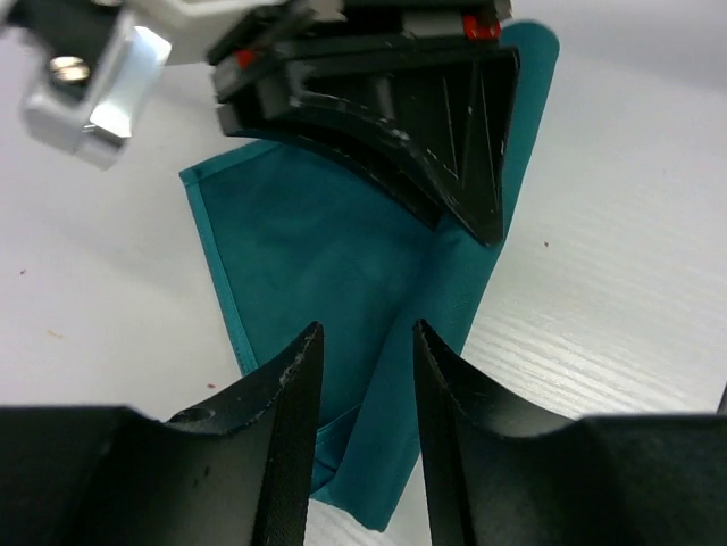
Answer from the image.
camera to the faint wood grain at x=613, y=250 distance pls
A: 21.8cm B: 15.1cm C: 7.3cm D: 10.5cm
A: 21.8cm
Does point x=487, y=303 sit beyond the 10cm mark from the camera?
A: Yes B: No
A: Yes
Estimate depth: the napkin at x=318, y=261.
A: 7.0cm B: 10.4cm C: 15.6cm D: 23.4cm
D: 23.4cm
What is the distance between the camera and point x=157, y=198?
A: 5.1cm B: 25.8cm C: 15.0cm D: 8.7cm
B: 25.8cm
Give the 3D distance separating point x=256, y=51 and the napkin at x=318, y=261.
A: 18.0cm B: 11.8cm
B: 11.8cm
